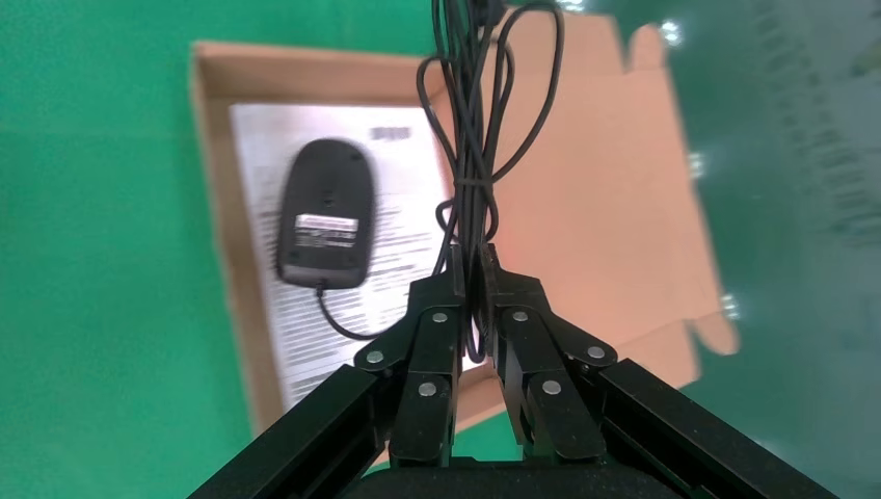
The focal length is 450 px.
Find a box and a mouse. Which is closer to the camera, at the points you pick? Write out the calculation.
Box: at (601, 233), depth ≈ 36.0 cm
Mouse: at (328, 197), depth ≈ 29.0 cm
Comparison: 29.0 < 36.0
Closer: mouse
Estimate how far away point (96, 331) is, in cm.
23.3
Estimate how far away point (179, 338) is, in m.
0.252
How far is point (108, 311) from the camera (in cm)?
23.8
